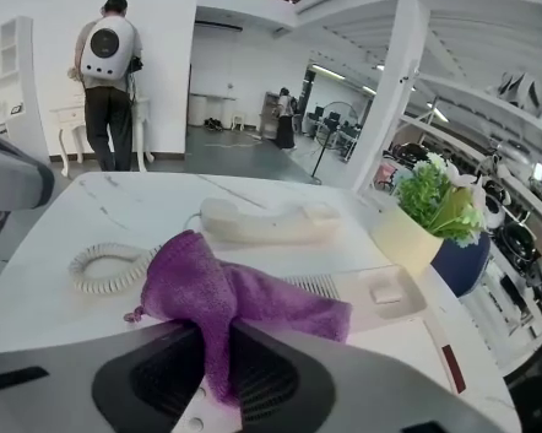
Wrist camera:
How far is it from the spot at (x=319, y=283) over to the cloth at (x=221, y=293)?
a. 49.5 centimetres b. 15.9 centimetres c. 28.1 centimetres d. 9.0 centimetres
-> d
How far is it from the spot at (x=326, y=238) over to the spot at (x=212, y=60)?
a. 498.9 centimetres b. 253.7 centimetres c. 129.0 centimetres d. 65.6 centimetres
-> a
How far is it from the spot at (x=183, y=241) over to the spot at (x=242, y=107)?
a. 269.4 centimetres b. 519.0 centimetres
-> b
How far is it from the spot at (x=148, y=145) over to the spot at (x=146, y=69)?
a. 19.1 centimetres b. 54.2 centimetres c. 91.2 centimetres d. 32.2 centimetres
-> c
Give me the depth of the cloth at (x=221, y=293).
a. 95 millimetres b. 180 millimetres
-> a
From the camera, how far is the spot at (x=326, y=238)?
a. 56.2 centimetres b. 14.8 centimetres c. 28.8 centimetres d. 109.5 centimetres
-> c
